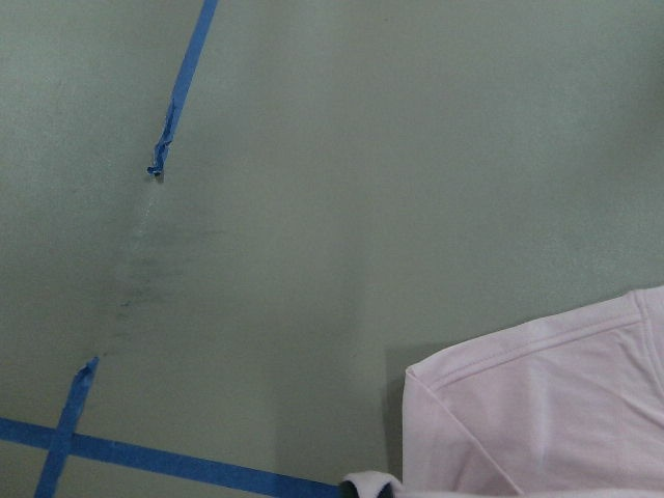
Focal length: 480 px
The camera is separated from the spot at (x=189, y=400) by 24 cm.
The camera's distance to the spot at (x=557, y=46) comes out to 31 cm.
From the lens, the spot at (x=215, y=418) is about 24 cm away.
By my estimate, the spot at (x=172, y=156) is 29 cm from the camera.
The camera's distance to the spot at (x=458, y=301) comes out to 26 cm.
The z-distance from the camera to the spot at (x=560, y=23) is 32 cm.
